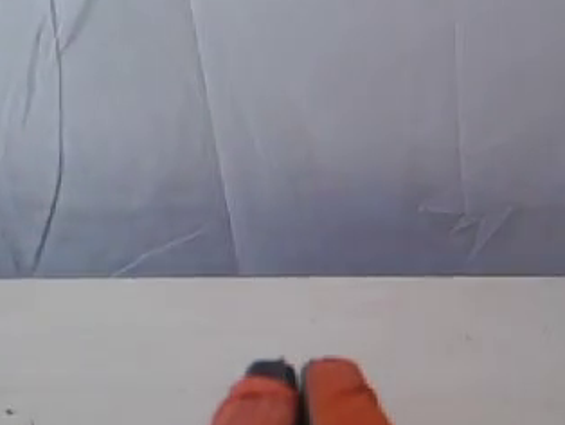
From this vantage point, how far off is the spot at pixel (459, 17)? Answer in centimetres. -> 79.7 centimetres
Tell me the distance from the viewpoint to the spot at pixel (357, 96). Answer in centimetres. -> 85.8 centimetres
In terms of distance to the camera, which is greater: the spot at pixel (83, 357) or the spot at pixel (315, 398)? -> The spot at pixel (83, 357)
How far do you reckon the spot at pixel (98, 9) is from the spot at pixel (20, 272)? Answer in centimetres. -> 36.5 centimetres
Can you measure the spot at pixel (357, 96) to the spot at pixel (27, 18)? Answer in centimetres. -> 35.2 centimetres
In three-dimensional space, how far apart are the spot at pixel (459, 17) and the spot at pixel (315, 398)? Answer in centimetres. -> 73.8 centimetres
